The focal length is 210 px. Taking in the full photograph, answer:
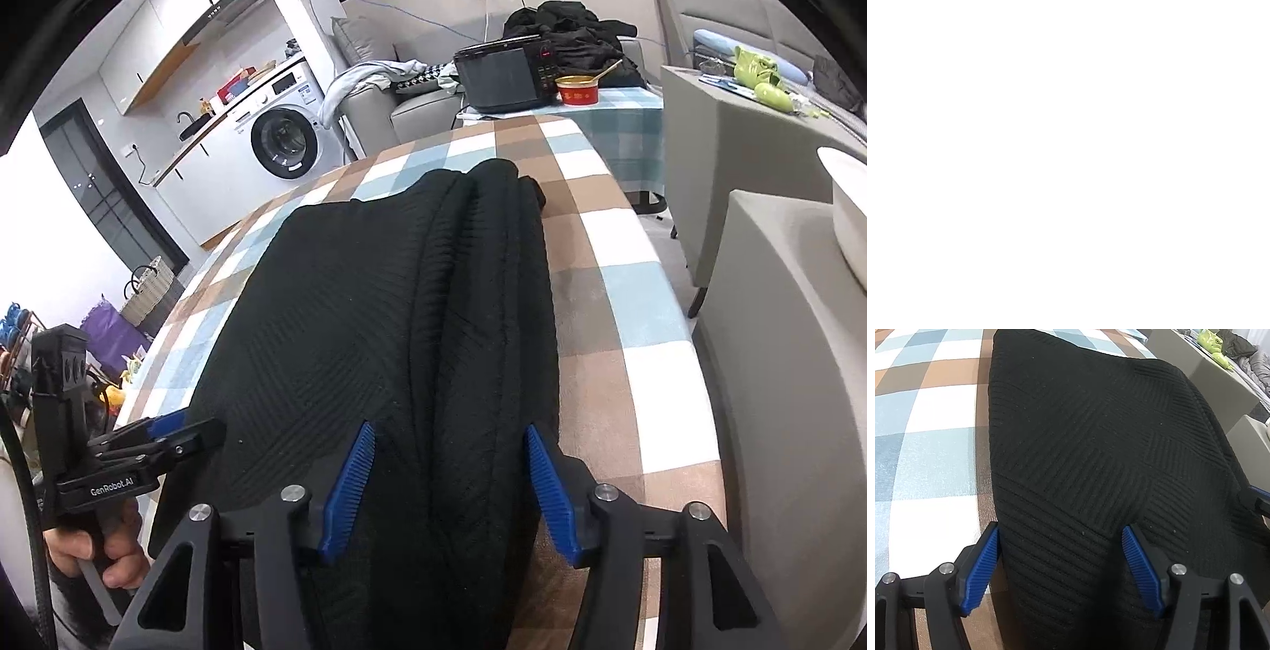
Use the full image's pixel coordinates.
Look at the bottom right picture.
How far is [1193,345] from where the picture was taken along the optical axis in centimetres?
54.3

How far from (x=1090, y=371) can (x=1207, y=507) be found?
0.179 meters

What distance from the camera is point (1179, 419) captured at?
0.681 ft

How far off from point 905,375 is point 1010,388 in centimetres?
15.8

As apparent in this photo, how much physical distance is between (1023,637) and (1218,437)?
0.912 ft

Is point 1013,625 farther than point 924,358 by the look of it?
No

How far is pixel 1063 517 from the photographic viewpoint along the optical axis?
12.1cm

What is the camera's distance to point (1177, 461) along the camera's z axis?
0.175 m

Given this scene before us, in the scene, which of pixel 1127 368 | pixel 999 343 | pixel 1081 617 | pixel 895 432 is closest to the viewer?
pixel 1081 617

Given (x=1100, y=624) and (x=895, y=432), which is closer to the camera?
(x=1100, y=624)

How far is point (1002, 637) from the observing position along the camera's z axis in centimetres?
10.0

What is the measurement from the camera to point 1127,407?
0.190 m

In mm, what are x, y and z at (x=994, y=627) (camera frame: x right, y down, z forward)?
(-44, 82, 101)

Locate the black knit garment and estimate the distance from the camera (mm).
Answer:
[1103,447], 155 mm

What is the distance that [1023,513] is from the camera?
11.7 cm

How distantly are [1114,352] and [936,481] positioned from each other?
37.6 centimetres

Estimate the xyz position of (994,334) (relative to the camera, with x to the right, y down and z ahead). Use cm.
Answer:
(-9.7, -19.5, 20.6)

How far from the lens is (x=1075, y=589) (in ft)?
0.352
